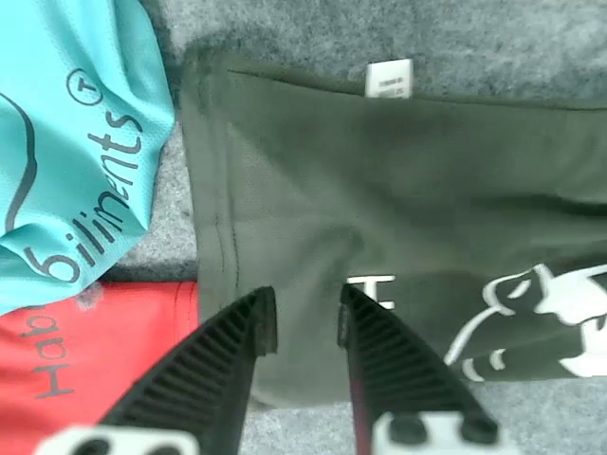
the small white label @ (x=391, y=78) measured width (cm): 2
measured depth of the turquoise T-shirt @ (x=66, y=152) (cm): 16
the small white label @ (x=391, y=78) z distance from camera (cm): 17
